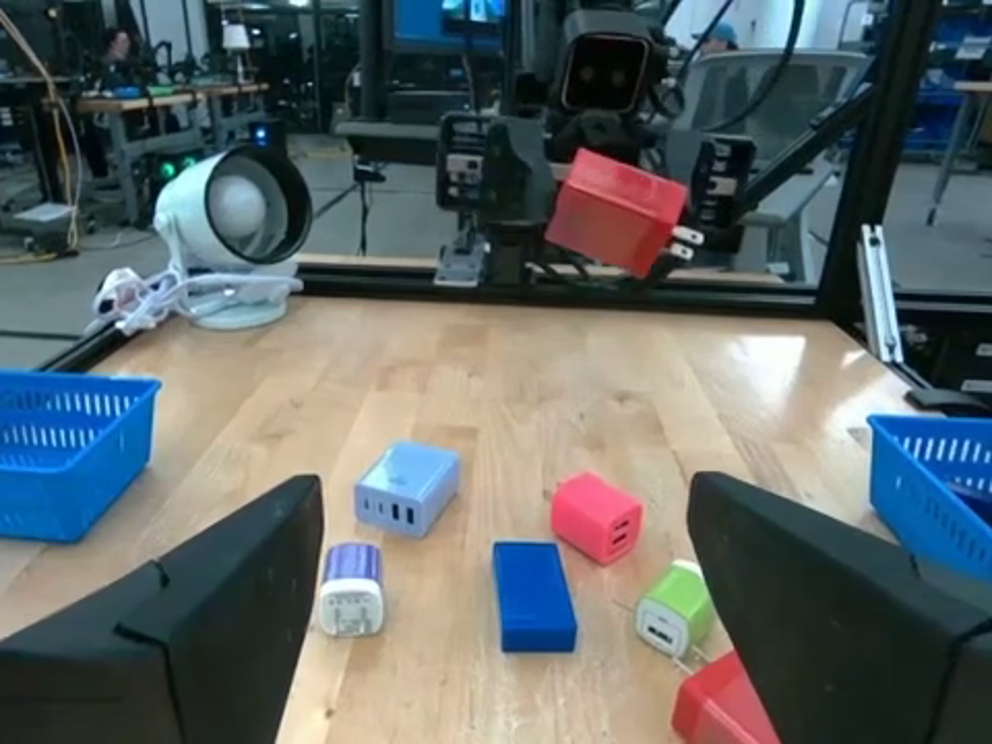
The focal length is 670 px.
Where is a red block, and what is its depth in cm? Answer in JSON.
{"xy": [616, 207], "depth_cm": 31.3}
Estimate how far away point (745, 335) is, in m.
0.682
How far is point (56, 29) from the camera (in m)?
3.497
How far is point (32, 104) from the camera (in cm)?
353.0
